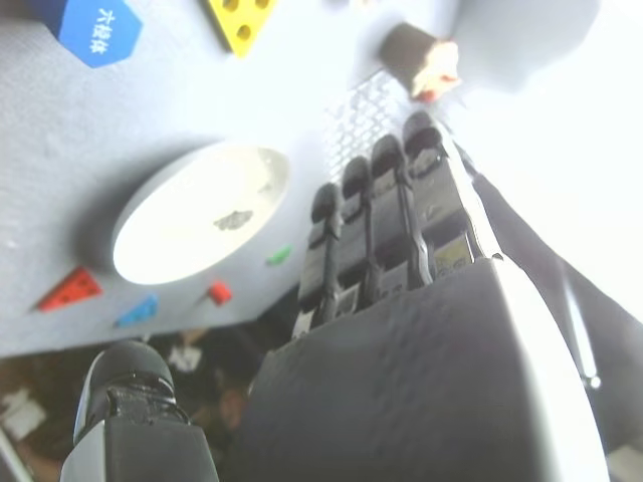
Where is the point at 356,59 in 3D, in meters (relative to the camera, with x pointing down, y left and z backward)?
(-0.197, -0.012, -0.330)

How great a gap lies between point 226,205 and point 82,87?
0.201m

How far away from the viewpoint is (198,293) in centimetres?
51.9

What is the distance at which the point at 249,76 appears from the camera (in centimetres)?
25.1

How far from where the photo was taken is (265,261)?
63.3 cm

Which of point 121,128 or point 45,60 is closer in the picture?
point 45,60

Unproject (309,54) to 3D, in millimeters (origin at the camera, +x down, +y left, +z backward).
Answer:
(-171, 29, -279)

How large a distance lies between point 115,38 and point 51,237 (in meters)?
0.172

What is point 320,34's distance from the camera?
0.885ft

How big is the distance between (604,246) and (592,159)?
135 mm

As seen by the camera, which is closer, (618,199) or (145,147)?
(145,147)

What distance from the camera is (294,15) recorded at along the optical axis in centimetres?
23.6

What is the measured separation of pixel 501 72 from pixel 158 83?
1.457 feet

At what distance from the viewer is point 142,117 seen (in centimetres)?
21.4

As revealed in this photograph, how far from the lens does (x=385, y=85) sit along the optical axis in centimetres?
40.9

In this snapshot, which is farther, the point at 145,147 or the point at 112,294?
the point at 112,294

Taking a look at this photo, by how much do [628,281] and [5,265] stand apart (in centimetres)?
71.9

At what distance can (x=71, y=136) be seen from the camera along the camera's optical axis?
0.620 feet

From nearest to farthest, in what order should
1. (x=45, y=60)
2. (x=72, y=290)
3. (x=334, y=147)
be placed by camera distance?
(x=45, y=60) < (x=72, y=290) < (x=334, y=147)

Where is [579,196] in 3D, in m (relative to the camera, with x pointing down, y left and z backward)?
(-0.089, -0.348, -0.486)

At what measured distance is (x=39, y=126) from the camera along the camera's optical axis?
0.172 m

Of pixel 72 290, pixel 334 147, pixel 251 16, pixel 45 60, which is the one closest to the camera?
pixel 45 60
